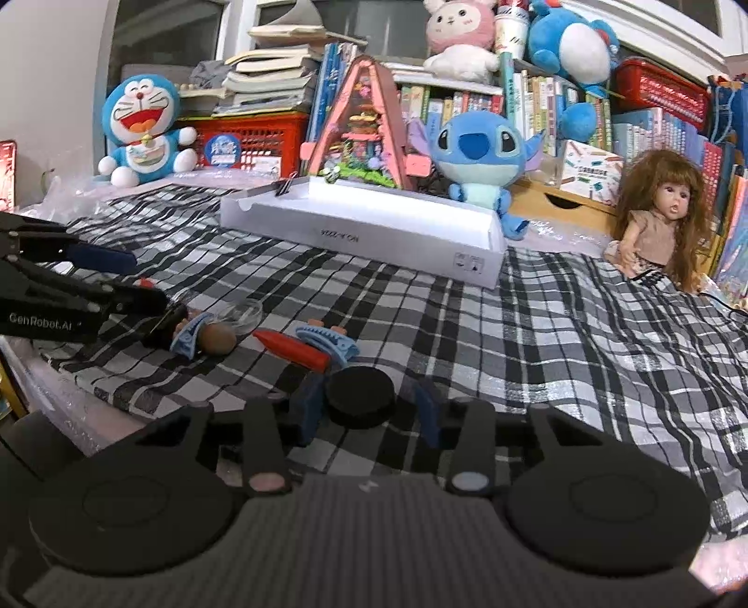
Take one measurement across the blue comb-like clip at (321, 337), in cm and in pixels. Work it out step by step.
Actual size ~ 3.4 cm
Opposite edges: (303, 325), (353, 357)
Apparent size = sqrt((353 - 303)**2 + (357 - 325)**2) = 59 px
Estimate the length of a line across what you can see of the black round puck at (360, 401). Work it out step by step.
Actual size ~ 2.8 cm
Opposite edges: (360, 366), (360, 428)
Apparent size = 428 - 366 = 62 px
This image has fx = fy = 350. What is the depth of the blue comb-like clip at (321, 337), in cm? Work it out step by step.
Depth = focal length * actual size / apparent size = 350 * 3.4 / 59 = 20.2 cm
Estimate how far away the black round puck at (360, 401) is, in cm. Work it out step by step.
Depth = focal length * actual size / apparent size = 350 * 2.8 / 62 = 15.8 cm
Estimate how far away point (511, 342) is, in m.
0.232
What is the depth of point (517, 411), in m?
0.173
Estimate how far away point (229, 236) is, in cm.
33.4
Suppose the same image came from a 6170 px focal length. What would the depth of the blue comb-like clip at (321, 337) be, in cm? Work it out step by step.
Depth = focal length * actual size / apparent size = 6170 * 3.4 / 59 = 355.6 cm
